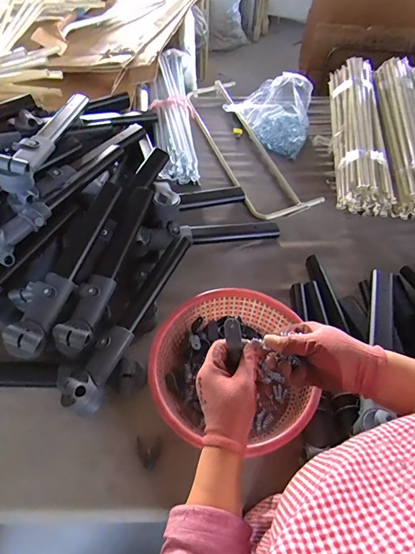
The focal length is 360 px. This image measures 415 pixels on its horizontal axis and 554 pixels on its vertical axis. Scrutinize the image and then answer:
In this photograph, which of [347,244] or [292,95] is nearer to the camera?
[347,244]

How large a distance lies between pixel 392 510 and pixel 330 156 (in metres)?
1.061

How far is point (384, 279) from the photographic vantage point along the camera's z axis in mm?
789

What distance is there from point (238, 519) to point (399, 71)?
1.415 metres

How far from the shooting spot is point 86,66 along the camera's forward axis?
1.158 metres

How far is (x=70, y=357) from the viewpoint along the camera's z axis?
2.250 ft

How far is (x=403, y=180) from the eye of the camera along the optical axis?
97.8cm

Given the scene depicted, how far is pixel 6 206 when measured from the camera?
31.68 inches

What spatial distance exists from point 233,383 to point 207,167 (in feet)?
2.690

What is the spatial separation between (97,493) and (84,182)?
62.5cm

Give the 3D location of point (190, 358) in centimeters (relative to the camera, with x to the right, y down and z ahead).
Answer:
(-3.3, 16.1, 72.2)

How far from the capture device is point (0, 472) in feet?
2.053

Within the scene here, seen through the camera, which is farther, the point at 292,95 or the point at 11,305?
the point at 292,95

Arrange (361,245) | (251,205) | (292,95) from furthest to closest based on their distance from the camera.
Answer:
(292,95)
(251,205)
(361,245)

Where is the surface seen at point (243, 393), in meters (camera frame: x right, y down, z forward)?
(0.041, 0.132, 0.415)

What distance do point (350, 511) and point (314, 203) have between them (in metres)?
0.864

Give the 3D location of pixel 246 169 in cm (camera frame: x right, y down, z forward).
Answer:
(11.9, -32.6, 110.6)

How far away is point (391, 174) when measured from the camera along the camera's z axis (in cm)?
97.9

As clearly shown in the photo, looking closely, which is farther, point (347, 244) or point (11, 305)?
point (347, 244)

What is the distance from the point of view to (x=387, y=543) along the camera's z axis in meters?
0.224

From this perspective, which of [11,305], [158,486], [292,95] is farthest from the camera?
[292,95]

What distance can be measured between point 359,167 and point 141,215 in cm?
58.2

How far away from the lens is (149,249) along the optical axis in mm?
847
